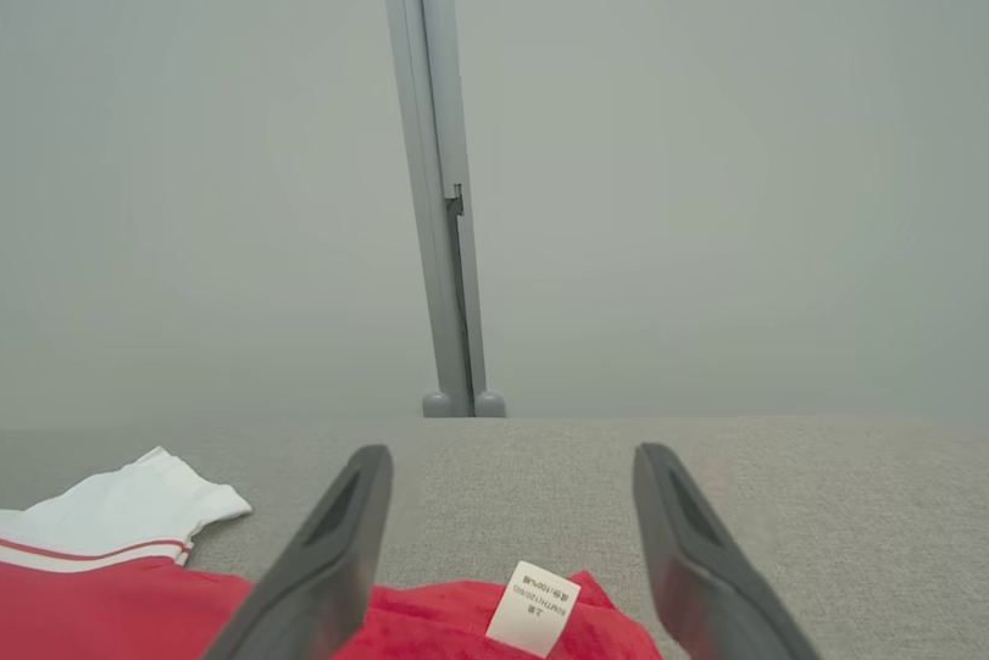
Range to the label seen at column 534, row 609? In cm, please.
About 22.3 cm.
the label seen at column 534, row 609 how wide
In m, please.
Looks like 0.026 m.
